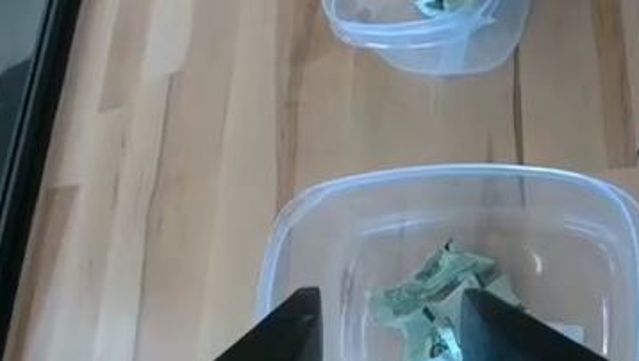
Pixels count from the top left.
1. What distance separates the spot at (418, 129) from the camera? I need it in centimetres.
28 centimetres or so.
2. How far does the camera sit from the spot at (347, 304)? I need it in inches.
About 10 inches.
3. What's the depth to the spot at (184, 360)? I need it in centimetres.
31 centimetres or so.
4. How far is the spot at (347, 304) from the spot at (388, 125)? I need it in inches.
About 4 inches apart.
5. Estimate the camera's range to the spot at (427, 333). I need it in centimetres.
The depth is 23 centimetres.
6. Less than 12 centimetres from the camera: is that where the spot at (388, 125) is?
nope
